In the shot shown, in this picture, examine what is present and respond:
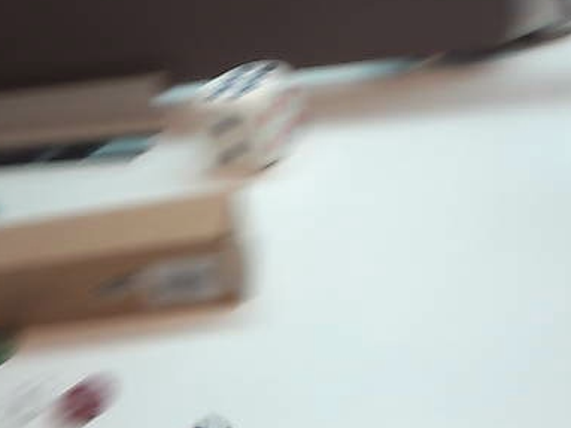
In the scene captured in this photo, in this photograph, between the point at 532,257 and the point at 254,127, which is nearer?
the point at 532,257

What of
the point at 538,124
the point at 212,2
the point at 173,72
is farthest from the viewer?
the point at 173,72

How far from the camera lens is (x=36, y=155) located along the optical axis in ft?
2.745

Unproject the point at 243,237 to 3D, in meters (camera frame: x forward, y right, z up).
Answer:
(0.535, -0.033, -0.019)

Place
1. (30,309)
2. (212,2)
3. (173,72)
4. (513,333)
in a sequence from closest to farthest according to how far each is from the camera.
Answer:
(513,333) → (30,309) → (212,2) → (173,72)

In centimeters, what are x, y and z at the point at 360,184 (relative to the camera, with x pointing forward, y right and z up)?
(64.1, 7.0, 2.8)

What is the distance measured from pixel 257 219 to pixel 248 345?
152mm

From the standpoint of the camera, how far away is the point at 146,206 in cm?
56.0

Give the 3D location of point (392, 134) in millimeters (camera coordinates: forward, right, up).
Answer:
(699, 111, 82)

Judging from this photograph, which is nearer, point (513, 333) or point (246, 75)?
point (513, 333)

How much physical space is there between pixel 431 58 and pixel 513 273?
0.379 metres

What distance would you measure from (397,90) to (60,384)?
1.569ft

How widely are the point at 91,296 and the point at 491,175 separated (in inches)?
14.13

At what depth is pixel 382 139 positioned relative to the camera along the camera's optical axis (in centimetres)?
69.6

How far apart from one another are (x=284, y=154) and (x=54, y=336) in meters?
0.285

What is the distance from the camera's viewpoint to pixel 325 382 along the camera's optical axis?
467 millimetres

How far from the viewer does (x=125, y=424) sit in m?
0.473

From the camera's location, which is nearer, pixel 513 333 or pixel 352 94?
pixel 513 333

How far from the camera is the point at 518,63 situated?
2.508ft

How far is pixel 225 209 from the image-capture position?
0.533 meters

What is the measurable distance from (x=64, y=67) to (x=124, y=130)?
0.387 feet

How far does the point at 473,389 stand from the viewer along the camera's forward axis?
43.9cm

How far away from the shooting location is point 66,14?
2.646 feet
